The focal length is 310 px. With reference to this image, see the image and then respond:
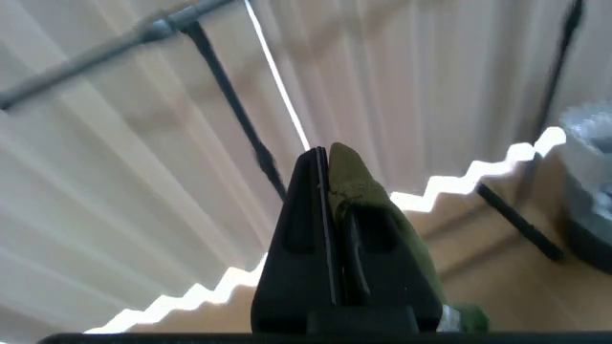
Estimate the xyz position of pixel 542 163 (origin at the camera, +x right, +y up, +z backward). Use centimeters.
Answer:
(103.6, 3.5, -132.7)

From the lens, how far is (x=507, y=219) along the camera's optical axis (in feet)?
4.012

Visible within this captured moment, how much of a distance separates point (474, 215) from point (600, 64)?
2.190 ft

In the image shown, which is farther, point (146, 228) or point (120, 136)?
point (146, 228)

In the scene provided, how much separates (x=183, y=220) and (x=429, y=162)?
956mm

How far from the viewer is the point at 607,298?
3.173 feet

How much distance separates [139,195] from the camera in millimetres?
1010

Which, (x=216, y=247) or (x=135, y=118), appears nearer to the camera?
(x=135, y=118)

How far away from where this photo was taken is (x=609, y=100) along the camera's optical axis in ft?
3.871

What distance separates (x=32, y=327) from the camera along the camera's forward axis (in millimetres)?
1261

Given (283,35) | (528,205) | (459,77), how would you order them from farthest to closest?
(528,205)
(459,77)
(283,35)

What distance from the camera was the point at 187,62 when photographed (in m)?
0.775

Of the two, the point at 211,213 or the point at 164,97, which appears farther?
the point at 211,213

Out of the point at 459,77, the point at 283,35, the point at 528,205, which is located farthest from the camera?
the point at 528,205

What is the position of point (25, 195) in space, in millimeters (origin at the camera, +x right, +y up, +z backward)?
(-836, -71, -934)

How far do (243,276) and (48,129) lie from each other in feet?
3.045

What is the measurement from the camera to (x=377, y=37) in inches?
33.12

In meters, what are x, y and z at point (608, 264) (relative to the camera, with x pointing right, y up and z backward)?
(0.969, -0.293, -0.976)

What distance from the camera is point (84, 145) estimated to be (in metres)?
0.867

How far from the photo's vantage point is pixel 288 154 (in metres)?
1.034

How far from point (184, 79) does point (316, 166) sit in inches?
29.33

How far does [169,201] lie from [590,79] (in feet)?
5.038

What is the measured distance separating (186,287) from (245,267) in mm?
287
